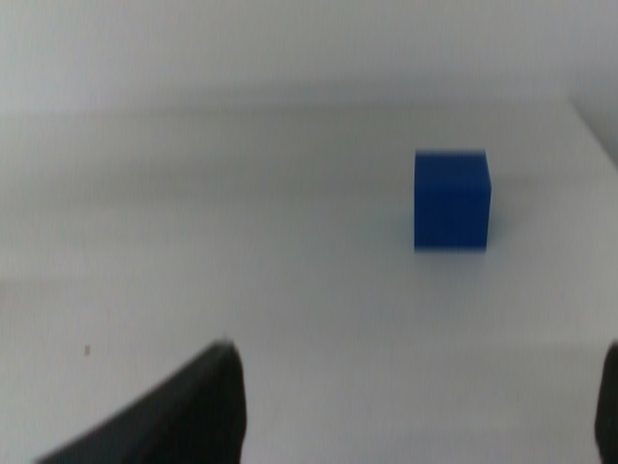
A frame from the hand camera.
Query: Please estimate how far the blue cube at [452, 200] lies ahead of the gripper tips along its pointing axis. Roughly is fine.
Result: 10 inches
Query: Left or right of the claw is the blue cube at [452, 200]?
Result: Right
